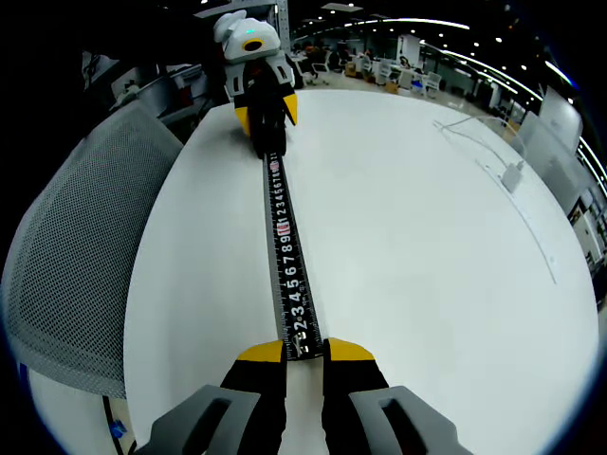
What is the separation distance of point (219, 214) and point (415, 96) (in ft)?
14.580

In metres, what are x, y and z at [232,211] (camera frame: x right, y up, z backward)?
(-0.073, 0.030, -0.193)

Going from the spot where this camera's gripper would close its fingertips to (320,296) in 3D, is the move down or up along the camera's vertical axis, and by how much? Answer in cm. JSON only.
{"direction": "up", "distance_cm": 2.2}

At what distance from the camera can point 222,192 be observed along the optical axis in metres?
0.211

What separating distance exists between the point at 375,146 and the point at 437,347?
0.272m

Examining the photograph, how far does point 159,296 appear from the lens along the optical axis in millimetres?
140

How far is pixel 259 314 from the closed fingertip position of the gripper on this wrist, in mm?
40

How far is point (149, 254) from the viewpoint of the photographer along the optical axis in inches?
6.49

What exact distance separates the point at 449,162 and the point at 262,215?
0.315 m

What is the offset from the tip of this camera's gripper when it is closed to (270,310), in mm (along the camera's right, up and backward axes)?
(-29, 12, -12)

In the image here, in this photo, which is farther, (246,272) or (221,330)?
(246,272)

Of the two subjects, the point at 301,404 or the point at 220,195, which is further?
the point at 220,195

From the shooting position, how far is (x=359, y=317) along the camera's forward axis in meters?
0.133

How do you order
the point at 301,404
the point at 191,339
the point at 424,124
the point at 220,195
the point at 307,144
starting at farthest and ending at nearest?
1. the point at 424,124
2. the point at 307,144
3. the point at 220,195
4. the point at 191,339
5. the point at 301,404

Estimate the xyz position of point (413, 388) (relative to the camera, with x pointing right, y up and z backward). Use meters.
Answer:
(0.077, -0.104, -0.099)

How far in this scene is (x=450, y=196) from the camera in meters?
0.207

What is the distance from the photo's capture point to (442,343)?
0.115 m

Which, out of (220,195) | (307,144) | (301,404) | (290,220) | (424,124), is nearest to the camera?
(301,404)

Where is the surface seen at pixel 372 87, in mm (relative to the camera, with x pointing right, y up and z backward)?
(1271, 2926, -2822)

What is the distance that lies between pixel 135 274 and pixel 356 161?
0.959 ft

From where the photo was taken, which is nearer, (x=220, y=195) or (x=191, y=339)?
(x=191, y=339)

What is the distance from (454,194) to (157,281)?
14.11 inches

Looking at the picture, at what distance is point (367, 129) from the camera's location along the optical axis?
30.3 cm

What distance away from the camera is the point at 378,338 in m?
0.124

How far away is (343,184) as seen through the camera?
8.39 inches

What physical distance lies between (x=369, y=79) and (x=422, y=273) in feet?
15.121

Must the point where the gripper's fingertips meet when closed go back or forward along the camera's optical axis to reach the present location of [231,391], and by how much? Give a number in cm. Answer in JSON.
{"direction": "back", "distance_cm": 7.4}
